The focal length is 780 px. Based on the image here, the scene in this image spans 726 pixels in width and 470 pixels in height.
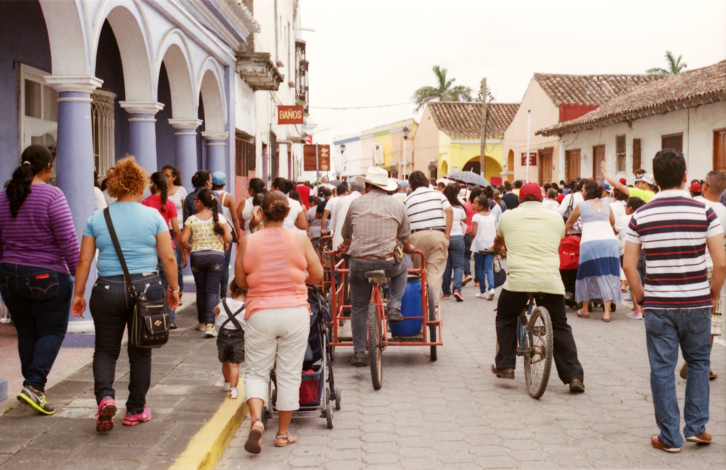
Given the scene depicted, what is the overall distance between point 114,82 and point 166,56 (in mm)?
1067

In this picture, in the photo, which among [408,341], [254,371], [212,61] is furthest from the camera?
[212,61]

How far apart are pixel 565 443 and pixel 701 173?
16.4 meters

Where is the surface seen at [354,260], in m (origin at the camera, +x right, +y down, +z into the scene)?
(-0.08, 0.22, 6.92)

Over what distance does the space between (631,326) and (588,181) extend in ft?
6.35

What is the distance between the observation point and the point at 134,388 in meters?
5.29

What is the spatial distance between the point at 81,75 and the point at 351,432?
175 inches

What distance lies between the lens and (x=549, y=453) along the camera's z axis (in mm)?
5055

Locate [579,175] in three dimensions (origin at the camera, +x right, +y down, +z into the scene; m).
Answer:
(7.66, -2.12, 27.73)

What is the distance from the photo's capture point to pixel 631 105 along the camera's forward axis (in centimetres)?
2312

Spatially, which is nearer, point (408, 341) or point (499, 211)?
point (408, 341)

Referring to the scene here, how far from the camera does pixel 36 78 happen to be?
9.66 meters

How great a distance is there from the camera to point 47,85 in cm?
998

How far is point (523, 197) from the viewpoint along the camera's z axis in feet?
22.4

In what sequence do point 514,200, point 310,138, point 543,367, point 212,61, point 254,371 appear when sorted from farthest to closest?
point 310,138
point 514,200
point 212,61
point 543,367
point 254,371

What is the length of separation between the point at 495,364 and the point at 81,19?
5.08 metres

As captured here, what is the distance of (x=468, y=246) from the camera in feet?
50.3

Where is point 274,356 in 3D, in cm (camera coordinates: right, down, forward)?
(-58, 79, 510)

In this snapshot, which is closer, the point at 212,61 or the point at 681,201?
the point at 681,201

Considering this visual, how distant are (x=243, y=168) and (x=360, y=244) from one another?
10.5m

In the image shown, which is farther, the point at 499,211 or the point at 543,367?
the point at 499,211

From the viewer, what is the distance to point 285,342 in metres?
5.04

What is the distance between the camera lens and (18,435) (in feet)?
16.4
